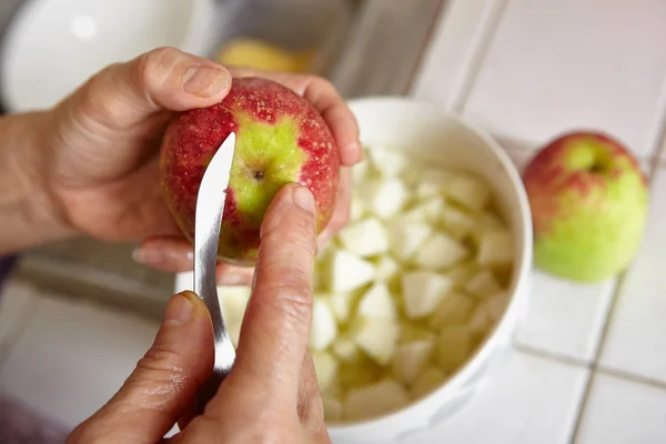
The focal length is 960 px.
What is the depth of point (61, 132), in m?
0.53
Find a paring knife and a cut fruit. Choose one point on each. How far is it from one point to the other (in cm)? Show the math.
Paring knife: pixel (210, 260), depth ≈ 41.0 cm
Cut fruit: pixel (375, 400), depth ≈ 49.9 cm
Offset in the image plane ≈ 10.7 cm
Depth offset = 49.9 − 41.0 = 8.9 cm
Total distance = √(offset in the image plane² + depth offset²) = √(10.7² + 8.9²) = 13.9 cm
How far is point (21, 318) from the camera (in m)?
0.64
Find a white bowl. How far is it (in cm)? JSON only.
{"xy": [515, 211], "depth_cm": 50.7}
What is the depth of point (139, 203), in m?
0.58
